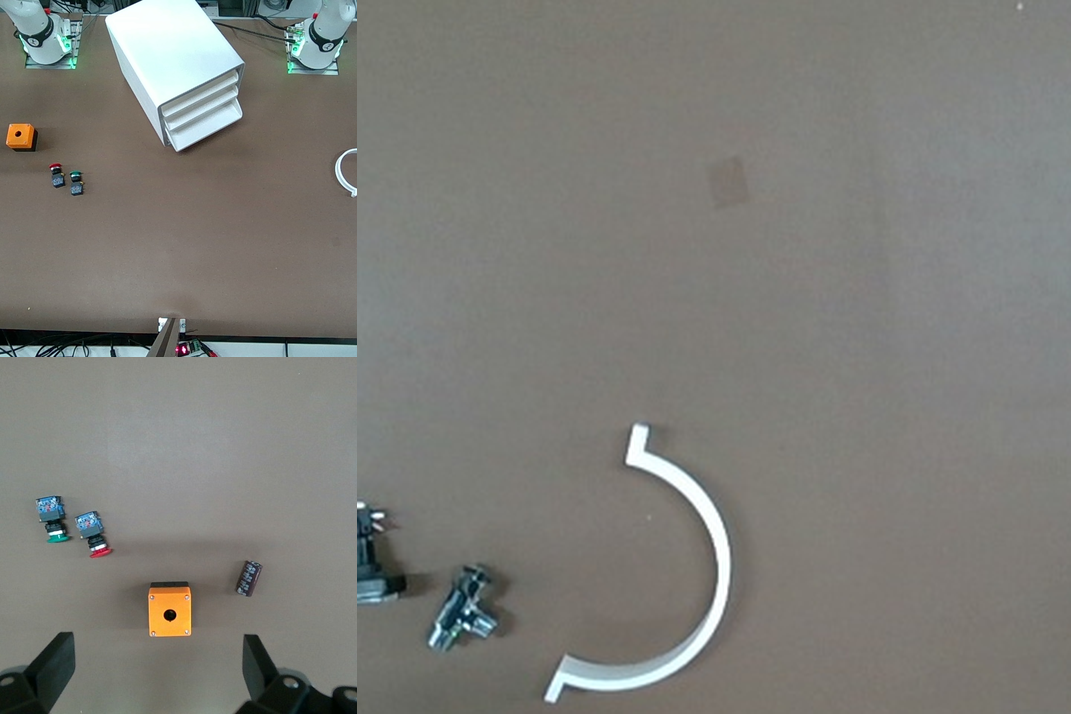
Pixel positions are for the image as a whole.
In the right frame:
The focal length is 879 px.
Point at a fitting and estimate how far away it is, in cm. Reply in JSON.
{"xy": [463, 609], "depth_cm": 57.6}
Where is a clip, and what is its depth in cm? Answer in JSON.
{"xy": [360, 557], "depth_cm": 57.0}
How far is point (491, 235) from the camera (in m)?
0.560
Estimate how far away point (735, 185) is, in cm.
55.6
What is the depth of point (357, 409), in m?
0.572
